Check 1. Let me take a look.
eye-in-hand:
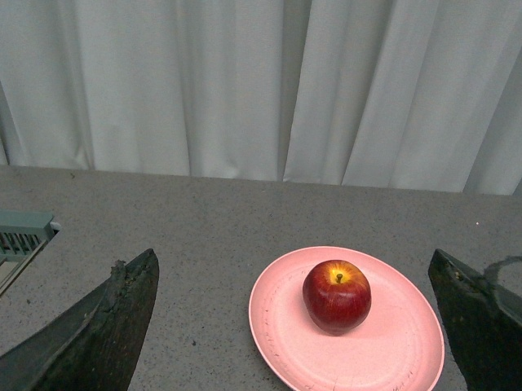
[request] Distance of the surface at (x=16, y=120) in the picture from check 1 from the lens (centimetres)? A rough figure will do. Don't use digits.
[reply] Sixty-four centimetres.
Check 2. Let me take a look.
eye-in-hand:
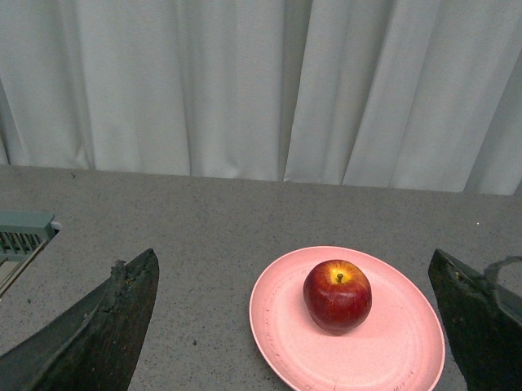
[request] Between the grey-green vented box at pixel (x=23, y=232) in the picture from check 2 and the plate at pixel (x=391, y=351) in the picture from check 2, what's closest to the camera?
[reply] The plate.
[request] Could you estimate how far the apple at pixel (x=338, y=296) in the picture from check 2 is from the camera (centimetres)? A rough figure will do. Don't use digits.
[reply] Thirty-five centimetres.
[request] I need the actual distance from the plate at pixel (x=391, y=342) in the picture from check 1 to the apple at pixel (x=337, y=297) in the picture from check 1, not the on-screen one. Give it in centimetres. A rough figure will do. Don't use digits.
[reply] Ten centimetres.
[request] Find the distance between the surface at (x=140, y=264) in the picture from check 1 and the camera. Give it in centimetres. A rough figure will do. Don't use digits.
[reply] Nine centimetres.
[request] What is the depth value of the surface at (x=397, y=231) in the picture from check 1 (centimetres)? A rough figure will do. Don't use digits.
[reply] Fifty-eight centimetres.
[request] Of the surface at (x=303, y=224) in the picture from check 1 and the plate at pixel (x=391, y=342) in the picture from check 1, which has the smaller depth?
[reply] The plate at pixel (x=391, y=342) in the picture from check 1.
